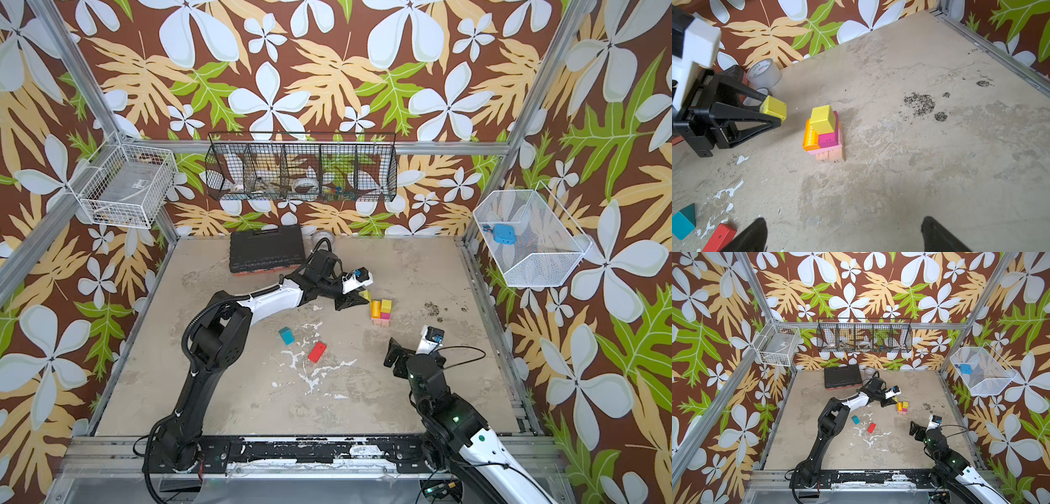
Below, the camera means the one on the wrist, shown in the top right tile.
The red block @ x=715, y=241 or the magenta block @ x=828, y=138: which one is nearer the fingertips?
the magenta block
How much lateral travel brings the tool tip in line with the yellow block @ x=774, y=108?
left 9.6 centimetres
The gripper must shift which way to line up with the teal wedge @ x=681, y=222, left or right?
left
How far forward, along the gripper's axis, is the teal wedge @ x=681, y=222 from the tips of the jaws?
12.8 centimetres
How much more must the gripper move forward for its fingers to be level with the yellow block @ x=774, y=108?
15.7 centimetres
